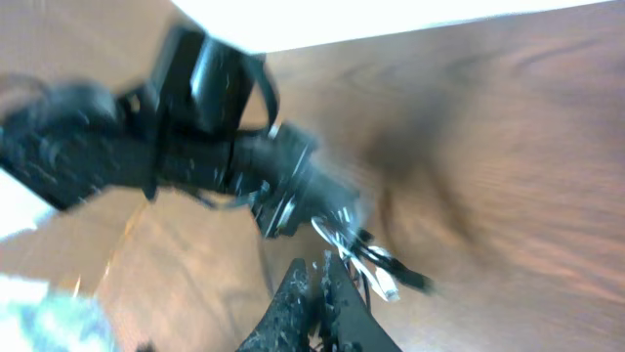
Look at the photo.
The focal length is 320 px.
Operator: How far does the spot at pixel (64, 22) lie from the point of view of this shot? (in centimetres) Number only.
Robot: 75.3
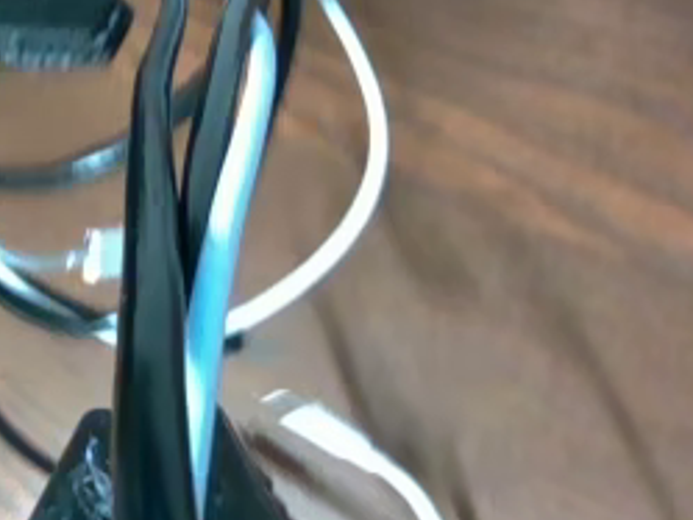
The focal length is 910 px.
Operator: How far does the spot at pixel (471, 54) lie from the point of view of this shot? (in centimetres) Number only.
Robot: 35.9
